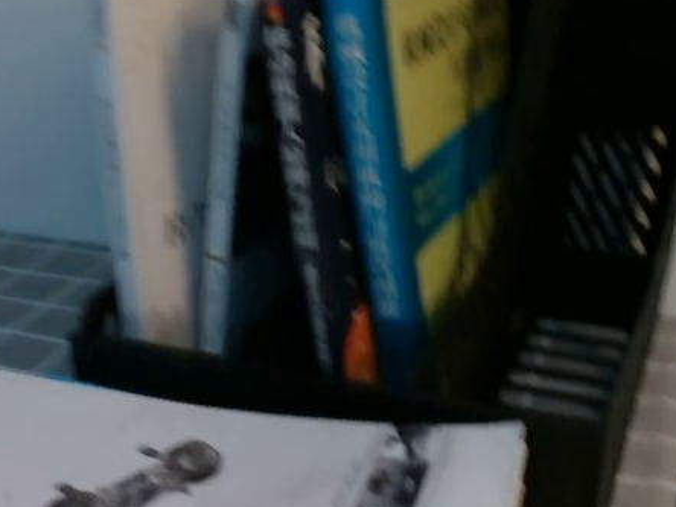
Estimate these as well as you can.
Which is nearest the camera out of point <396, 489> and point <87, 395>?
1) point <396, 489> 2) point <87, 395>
1) point <396, 489>
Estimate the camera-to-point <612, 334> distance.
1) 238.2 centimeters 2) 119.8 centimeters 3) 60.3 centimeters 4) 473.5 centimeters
3) 60.3 centimeters
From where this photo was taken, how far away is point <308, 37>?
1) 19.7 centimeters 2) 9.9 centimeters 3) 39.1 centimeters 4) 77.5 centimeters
3) 39.1 centimeters
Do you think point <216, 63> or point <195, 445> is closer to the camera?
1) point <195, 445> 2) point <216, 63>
1) point <195, 445>
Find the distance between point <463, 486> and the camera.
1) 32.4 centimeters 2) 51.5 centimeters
1) 32.4 centimeters
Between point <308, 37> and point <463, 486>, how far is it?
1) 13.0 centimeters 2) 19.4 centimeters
2) 19.4 centimeters
